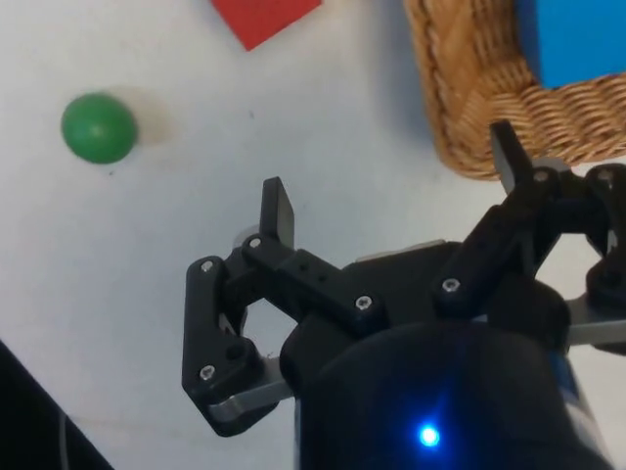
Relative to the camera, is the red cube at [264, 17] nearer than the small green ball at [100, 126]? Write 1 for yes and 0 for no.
1
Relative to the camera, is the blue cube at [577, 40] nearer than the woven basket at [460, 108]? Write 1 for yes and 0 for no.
1
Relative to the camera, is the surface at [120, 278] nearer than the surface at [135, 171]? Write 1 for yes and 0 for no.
0
